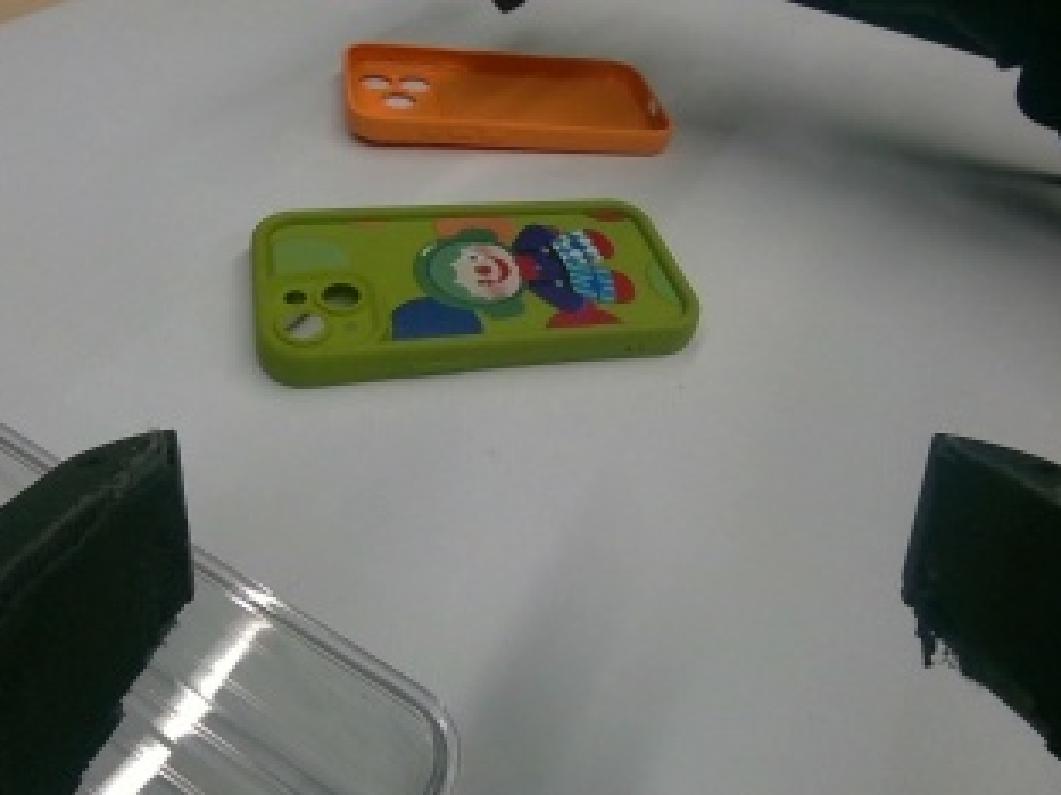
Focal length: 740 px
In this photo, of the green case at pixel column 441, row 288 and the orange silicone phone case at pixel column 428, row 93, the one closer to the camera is the green case.
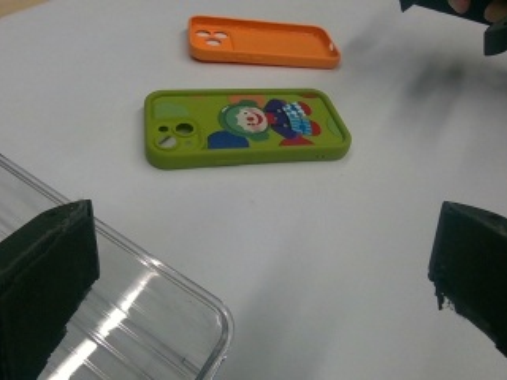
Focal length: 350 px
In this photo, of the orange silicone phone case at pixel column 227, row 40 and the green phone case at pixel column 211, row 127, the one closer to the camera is the green phone case.
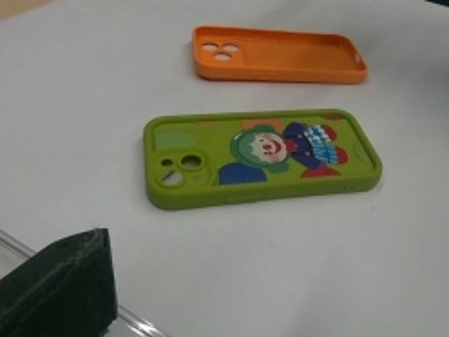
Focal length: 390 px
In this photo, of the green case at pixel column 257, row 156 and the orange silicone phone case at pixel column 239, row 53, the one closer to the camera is the green case.
